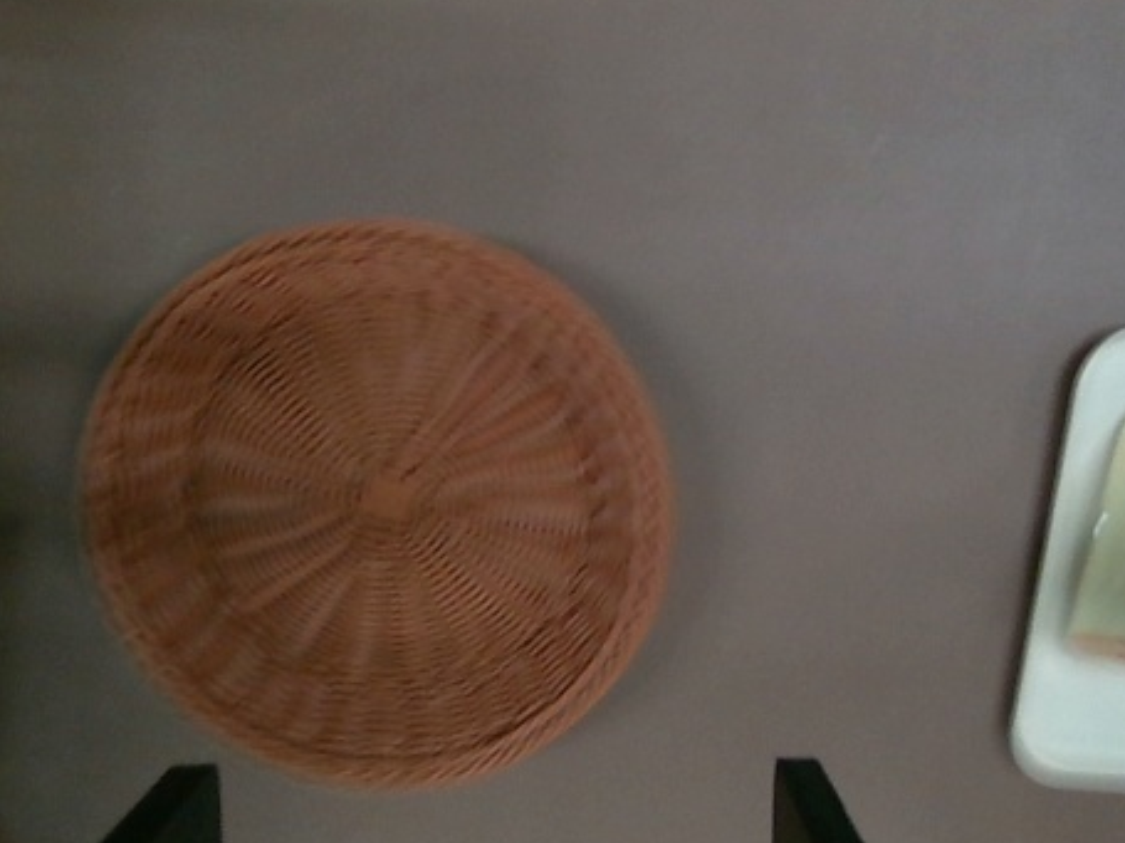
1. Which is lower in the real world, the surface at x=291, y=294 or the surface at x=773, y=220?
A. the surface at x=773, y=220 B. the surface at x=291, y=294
A.
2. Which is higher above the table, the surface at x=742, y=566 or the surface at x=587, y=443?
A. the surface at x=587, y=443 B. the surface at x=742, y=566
A.
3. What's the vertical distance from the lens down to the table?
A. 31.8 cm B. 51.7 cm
B.
